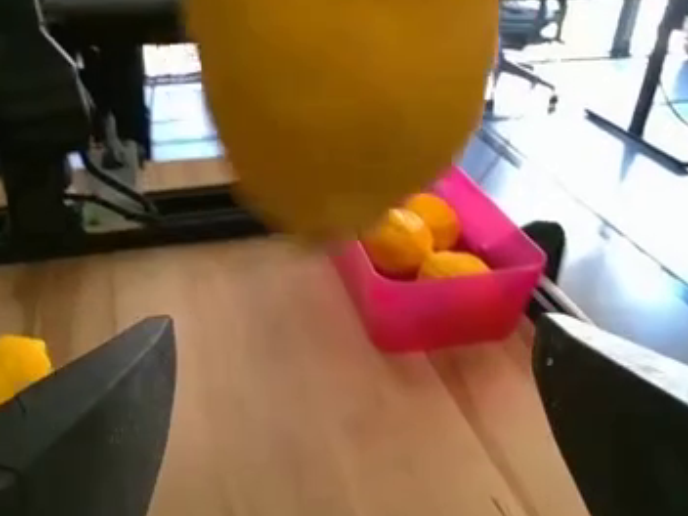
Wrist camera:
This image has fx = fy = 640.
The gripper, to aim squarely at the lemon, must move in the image up.
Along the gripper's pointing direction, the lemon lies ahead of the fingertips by 0.8 cm.
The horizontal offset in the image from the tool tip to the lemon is 0.5 cm left.
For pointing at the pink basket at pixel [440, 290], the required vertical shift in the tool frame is down.
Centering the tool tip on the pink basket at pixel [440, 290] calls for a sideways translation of 7.6 cm right.
